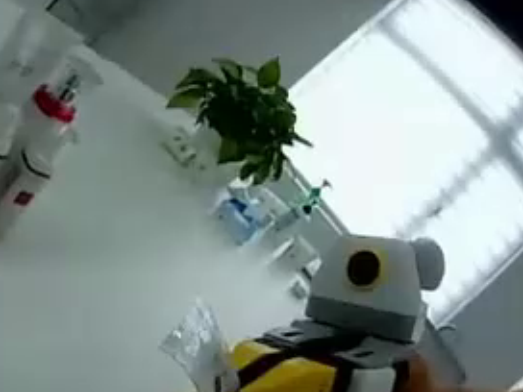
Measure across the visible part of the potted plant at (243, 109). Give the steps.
Physical size ≈ 32.6 cm
Opposite edges: (212, 70), (284, 160)
Size in the image = √((284 - 212)² + (160 - 70)²) = 115 px
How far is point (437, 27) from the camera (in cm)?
220.9
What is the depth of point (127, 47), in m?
2.961
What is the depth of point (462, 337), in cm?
196.8
